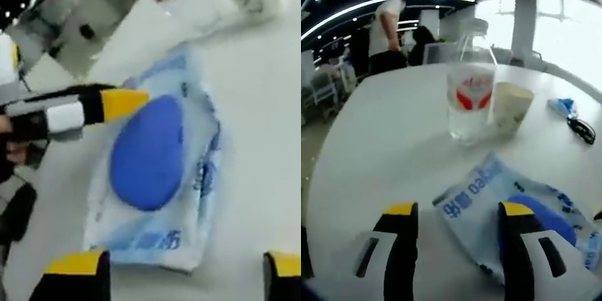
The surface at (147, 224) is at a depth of 0.159 meters.
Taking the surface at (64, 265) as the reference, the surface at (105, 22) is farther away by 3.937 meters.
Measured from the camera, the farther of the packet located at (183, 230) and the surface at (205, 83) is the surface at (205, 83).
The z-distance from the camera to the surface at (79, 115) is 0.222 meters.
